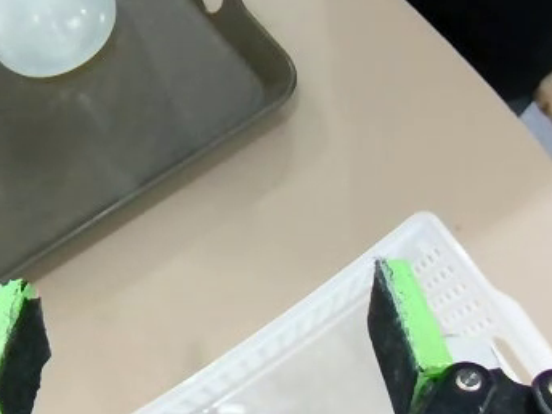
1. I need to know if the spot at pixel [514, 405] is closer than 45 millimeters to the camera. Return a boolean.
False
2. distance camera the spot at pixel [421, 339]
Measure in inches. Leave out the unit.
4
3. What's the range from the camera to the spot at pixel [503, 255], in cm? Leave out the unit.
37
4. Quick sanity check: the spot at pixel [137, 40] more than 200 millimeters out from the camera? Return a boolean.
True
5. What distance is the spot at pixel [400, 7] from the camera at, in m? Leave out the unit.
0.44
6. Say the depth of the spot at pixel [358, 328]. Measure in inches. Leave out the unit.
14
